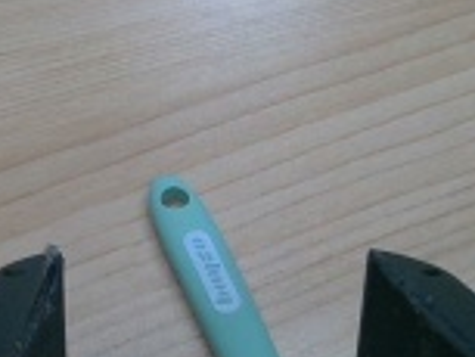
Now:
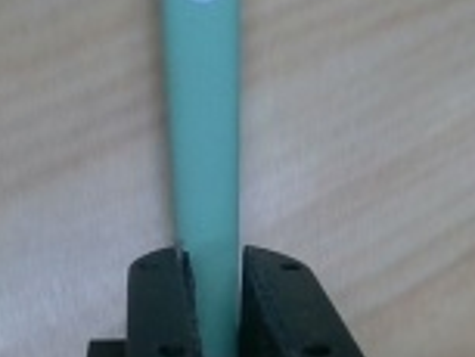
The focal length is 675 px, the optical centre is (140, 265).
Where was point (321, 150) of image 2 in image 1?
hidden
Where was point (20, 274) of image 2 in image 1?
out of view
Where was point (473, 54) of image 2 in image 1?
out of view
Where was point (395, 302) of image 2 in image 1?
out of view
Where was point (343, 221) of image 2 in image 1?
out of view
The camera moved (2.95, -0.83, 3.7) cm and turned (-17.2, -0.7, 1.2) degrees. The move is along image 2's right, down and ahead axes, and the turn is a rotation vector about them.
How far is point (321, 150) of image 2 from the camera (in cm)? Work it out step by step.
Same point in image 1: hidden, so can't triangulate
Depth ≈ 12.6 cm
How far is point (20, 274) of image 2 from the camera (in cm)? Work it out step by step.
Same point in image 1: out of view, so can't triangulate
Depth ≈ 11.9 cm
